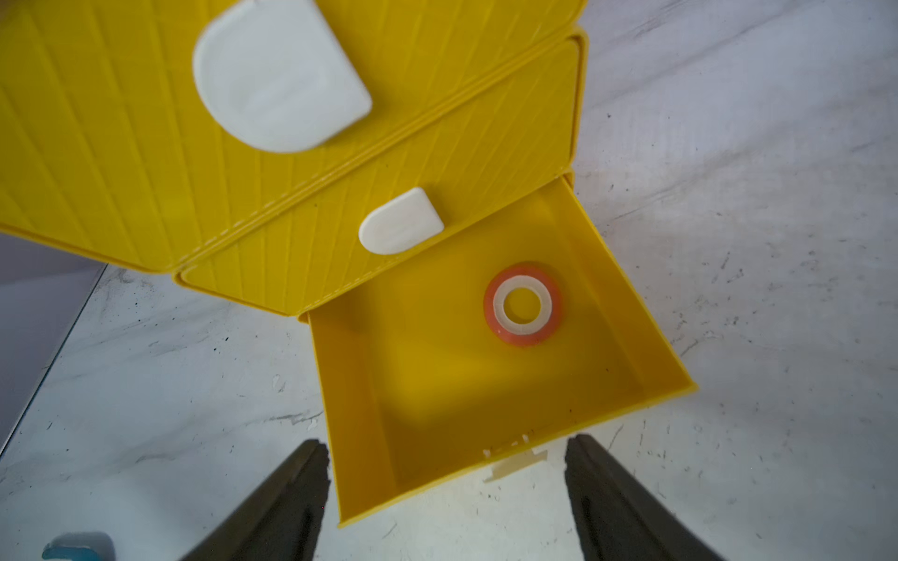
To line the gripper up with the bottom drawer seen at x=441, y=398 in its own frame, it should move 0.3cm to the left and 8.8cm down.
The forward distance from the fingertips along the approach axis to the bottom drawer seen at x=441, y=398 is 10.3cm.
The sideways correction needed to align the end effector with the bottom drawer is 0.3cm to the left.
